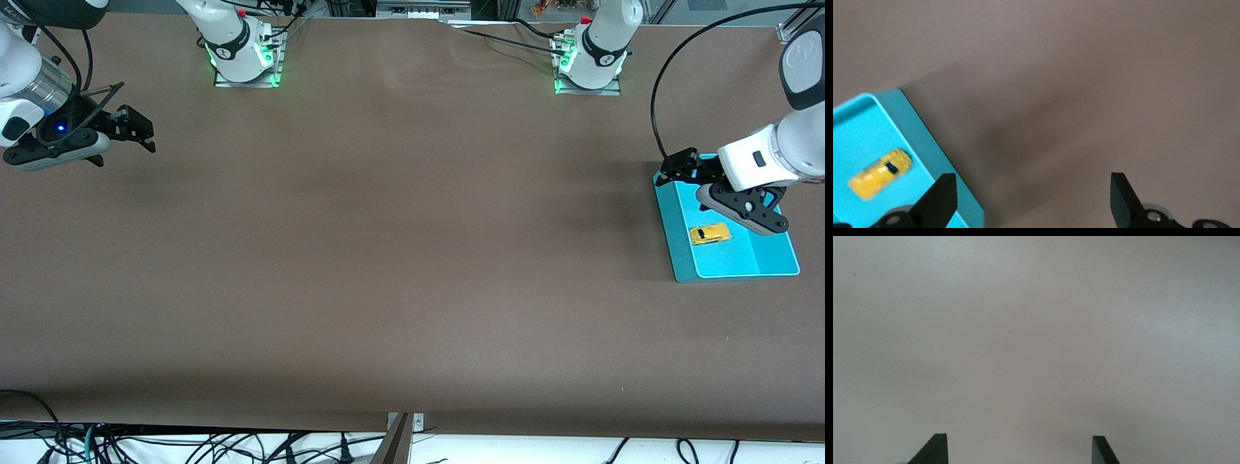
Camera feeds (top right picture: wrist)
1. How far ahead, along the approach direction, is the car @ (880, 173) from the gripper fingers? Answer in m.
I'd say 0.28 metres.
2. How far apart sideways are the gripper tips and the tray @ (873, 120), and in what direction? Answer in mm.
Roughly 309 millimetres to the left.
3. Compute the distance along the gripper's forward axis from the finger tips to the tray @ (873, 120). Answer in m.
0.30 metres along the approach axis.
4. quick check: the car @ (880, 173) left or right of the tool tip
For the car @ (880, 173), it's left.
